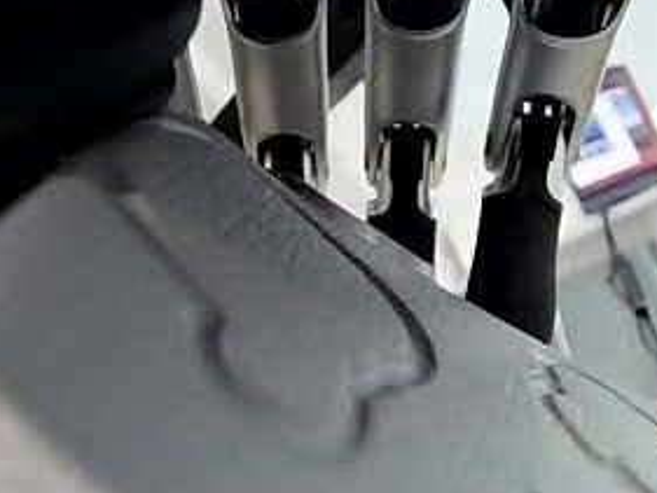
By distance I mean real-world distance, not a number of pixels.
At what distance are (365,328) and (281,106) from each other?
85mm

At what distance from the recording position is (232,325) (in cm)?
6.0

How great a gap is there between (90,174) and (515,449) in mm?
46

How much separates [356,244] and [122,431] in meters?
0.04

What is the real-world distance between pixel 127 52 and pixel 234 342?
2.4 centimetres

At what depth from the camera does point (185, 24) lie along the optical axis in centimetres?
6.4

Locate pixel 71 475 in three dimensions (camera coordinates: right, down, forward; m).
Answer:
(-0.017, 0.016, 0.049)

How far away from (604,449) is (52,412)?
0.06 metres

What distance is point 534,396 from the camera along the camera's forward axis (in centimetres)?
7.5

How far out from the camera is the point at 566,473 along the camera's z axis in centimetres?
7.0

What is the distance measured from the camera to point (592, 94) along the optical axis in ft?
0.45

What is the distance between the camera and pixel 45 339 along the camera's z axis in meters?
0.05

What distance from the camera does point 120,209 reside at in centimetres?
6.2

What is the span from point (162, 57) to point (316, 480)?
0.121 feet

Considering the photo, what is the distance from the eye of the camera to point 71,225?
59mm

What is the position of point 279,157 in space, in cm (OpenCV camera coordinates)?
(-1.0, -1.8, 15.4)

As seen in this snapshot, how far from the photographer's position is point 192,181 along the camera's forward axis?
0.223 ft

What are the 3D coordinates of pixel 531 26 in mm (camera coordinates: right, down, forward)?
(35, -37, 128)
